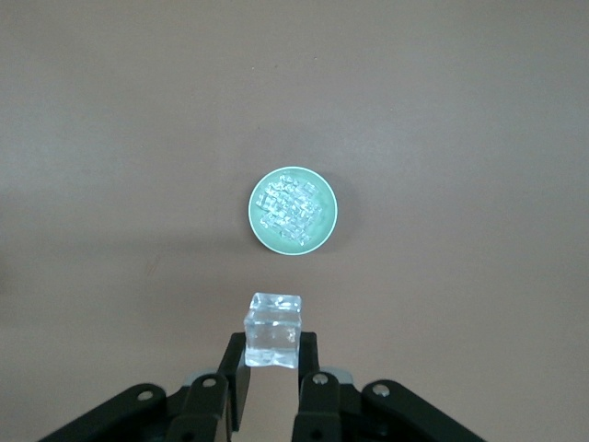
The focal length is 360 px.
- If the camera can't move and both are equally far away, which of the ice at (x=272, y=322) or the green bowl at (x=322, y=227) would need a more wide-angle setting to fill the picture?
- The green bowl
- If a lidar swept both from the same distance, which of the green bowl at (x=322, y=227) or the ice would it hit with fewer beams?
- The ice
